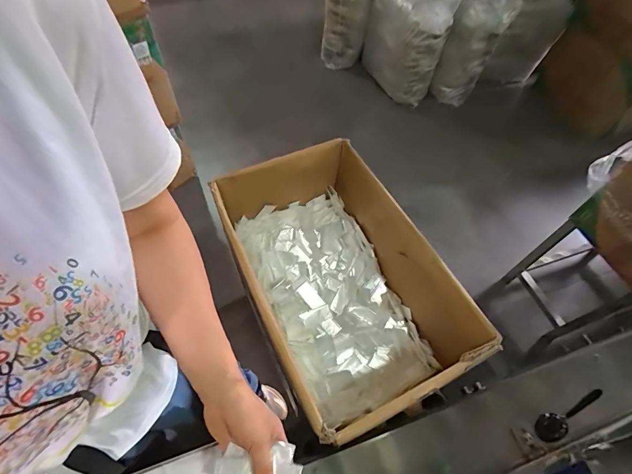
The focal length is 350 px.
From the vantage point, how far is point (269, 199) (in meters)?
0.806

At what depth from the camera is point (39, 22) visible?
0.168 m

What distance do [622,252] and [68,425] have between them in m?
1.269

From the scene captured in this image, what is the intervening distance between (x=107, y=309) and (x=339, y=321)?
557mm

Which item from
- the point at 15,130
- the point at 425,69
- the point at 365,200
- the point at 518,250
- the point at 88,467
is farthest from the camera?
the point at 425,69

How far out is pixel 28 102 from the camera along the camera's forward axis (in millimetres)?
179

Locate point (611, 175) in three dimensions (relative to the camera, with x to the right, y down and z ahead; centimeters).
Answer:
(83.2, -17.4, 97.2)

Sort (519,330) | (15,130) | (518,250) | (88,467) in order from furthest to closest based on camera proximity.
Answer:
(518,250), (519,330), (88,467), (15,130)

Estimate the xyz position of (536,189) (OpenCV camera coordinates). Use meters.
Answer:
(1.214, -0.263, 1.896)

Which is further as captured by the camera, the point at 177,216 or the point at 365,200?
the point at 365,200

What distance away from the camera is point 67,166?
0.203 metres

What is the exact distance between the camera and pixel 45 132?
0.189m

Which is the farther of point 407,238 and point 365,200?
point 365,200

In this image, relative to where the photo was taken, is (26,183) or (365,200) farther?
(365,200)

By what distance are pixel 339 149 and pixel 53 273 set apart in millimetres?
612

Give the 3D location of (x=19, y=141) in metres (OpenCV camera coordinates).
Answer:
(-0.153, -0.049, 0.178)

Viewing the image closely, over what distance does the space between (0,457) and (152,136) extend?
24.1 centimetres

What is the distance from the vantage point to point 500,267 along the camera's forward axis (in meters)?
1.818

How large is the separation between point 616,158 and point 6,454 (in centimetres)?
127.8

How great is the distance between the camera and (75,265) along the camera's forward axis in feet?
0.675

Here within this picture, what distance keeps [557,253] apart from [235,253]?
1.505 meters

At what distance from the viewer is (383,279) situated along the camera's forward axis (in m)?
0.795

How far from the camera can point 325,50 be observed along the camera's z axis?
7.686ft
